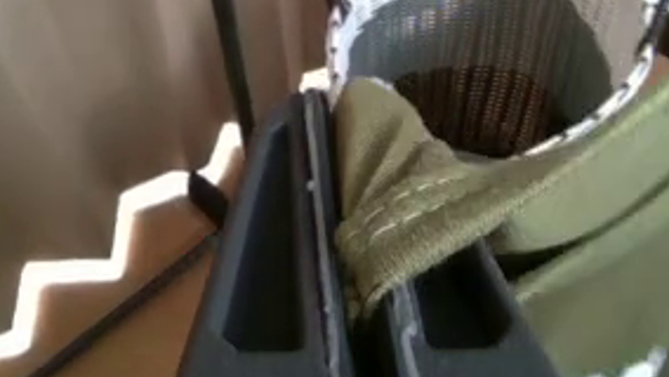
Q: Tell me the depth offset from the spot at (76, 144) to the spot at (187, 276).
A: about 0.152 m
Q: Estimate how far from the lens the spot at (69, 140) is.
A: about 0.989 m
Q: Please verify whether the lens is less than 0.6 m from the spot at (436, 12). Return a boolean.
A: false
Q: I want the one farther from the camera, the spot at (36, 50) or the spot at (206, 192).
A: the spot at (206, 192)
